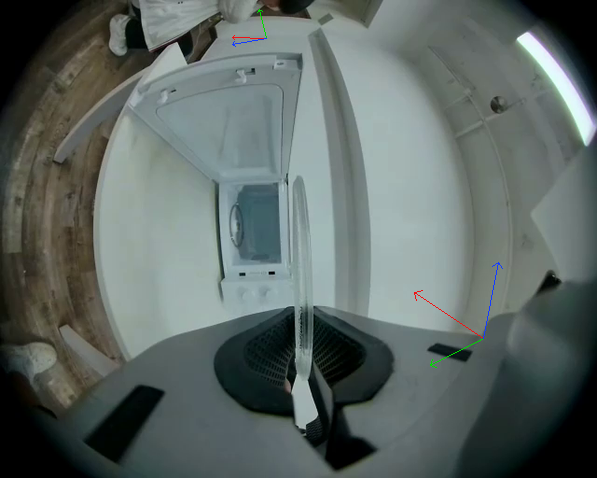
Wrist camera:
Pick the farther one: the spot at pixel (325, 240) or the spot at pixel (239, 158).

Looking at the spot at pixel (325, 240) and the spot at pixel (239, 158), the one further back is the spot at pixel (325, 240).

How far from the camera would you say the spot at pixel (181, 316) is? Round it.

The image puts the spot at pixel (181, 316) at a depth of 25 cm.

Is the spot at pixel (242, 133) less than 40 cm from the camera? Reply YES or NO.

YES

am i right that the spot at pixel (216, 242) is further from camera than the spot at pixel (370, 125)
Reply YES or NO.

NO

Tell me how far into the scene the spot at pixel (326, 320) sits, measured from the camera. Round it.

The spot at pixel (326, 320) sits 8 cm from the camera.

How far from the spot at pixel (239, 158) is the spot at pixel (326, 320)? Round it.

The distance from the spot at pixel (326, 320) to the spot at pixel (239, 158) is 39 cm.

